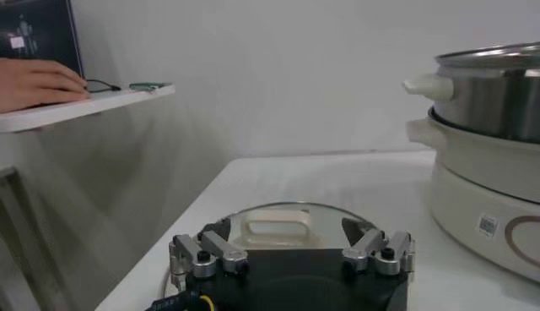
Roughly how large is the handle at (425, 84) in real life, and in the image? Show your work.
Physical size ≈ 5.2 cm
Opposite edges: (408, 80), (453, 92)
Size in the image = √((453 - 408)² + (92 - 80)²) = 47 px
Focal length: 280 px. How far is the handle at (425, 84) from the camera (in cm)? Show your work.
Depth = focal length · physical size / size in the image = 280 · 5.2 / 47 = 31.0 cm
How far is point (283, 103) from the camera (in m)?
0.677
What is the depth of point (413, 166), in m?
0.569
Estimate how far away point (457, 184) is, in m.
0.317
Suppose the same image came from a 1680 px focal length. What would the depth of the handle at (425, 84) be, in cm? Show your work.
Depth = focal length · physical size / size in the image = 1680 · 5.2 / 47 = 185.9 cm
